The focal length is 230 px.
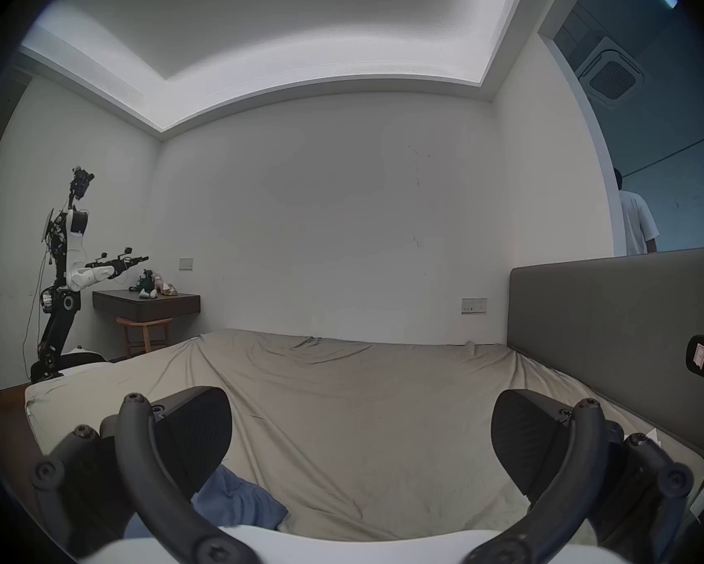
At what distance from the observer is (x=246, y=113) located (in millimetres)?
1619

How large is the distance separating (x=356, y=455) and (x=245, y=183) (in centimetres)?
184.2

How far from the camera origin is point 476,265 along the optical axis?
138.2 cm

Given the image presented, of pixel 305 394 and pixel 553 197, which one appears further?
pixel 553 197

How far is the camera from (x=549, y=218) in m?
0.927

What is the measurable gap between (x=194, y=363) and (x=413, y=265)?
1.338 metres

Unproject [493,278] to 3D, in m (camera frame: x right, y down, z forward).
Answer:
(0.931, -0.022, 1.365)

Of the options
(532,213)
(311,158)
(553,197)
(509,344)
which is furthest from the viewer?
(311,158)

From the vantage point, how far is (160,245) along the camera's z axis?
1754 mm

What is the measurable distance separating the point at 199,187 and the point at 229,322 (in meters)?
1.206

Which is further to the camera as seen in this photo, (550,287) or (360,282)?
(360,282)

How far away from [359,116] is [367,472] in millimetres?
1977

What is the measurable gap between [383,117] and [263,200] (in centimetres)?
108.8

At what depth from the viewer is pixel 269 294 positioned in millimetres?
1580

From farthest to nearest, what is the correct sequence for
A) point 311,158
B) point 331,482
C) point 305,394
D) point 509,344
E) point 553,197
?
1. point 311,158
2. point 509,344
3. point 553,197
4. point 305,394
5. point 331,482

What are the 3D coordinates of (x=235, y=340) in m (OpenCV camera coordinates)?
(-0.735, 0.367, 1.344)

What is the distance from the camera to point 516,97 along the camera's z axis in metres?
0.975

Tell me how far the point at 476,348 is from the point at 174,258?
8.134 feet

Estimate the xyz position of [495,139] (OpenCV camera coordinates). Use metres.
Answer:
(1.073, -1.082, 1.337)

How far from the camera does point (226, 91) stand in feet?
4.899

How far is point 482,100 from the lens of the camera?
133.5 centimetres

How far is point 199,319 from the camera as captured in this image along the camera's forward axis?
1681 mm

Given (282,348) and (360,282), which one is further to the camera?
(360,282)
